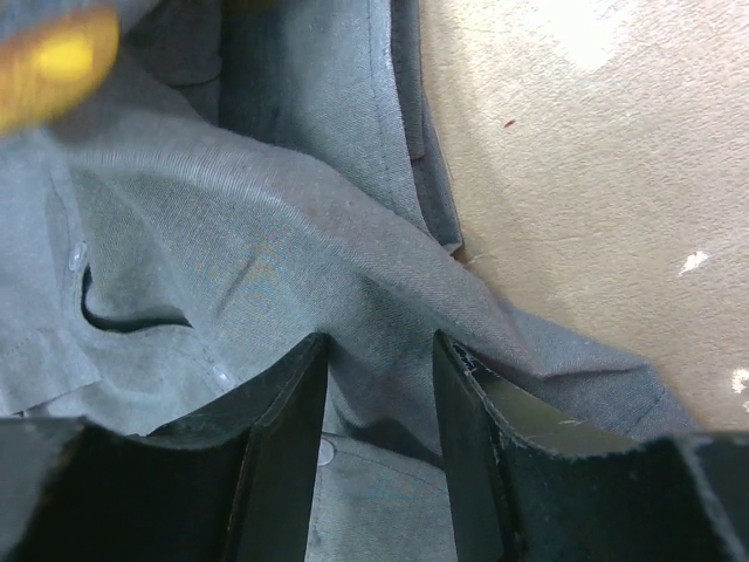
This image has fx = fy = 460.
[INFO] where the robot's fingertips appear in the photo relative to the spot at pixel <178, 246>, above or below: below
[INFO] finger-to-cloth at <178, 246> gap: 71 mm
